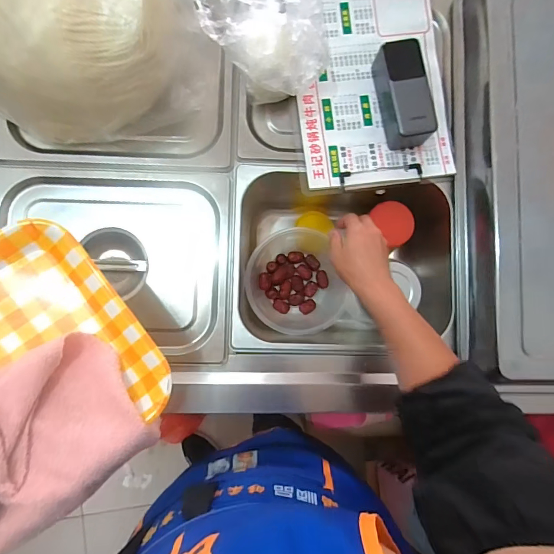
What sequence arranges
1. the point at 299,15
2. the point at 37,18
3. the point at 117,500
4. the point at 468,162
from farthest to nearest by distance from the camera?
the point at 117,500 → the point at 468,162 → the point at 299,15 → the point at 37,18

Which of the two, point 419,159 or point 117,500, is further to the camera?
point 117,500

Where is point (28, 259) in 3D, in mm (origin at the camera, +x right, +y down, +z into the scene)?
(-266, -19, 414)

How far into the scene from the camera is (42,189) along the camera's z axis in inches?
21.39

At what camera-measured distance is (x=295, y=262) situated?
2.214ft

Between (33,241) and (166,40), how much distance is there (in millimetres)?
272

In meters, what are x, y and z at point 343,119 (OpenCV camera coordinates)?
(0.095, -0.225, 0.553)

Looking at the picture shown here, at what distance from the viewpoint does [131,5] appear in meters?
0.412

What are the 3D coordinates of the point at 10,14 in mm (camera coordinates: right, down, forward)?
(-271, -268, 395)

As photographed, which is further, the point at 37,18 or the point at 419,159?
the point at 419,159

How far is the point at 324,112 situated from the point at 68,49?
0.322 m

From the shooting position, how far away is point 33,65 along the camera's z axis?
427 mm

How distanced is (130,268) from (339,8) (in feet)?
1.565

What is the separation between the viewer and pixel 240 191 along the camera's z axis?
0.537 metres

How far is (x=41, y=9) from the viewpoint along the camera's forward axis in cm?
40.5

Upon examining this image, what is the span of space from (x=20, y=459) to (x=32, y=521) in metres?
0.056

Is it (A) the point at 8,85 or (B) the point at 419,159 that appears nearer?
(A) the point at 8,85

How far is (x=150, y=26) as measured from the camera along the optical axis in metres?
0.430

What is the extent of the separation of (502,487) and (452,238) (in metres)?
0.359

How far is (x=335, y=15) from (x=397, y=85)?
0.155 metres

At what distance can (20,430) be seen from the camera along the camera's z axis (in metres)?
0.370

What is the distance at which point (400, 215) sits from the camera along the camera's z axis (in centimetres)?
59.4

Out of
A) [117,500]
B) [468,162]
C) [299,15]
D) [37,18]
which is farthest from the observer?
[117,500]
